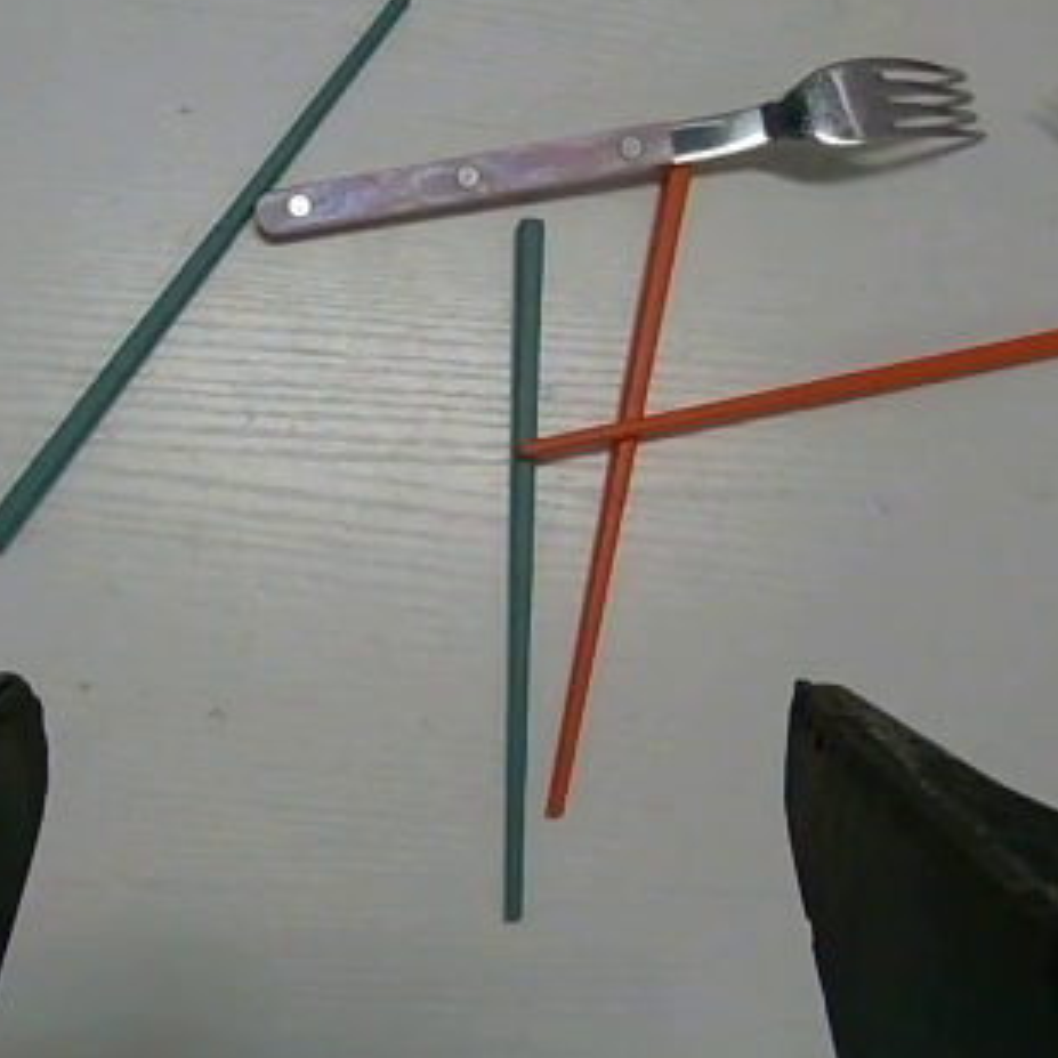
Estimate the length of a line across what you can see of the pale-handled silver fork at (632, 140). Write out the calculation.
Physical size: about 20.7 cm
Opposite edges: (264, 195), (968, 90)
Size in the image = sqrt((968 - 264)^2 + (195 - 90)^2) = 712 px
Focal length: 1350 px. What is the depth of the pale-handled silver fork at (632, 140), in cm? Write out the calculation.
Depth = focal length * physical size / size in the image = 1350 * 20.7 / 712 = 39.2 cm
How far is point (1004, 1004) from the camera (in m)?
0.089
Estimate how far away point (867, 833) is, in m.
0.119
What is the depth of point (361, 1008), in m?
0.346
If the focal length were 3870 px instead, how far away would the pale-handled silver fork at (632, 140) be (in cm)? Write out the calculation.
Depth = focal length * physical size / size in the image = 3870 * 20.7 / 712 = 112.5 cm
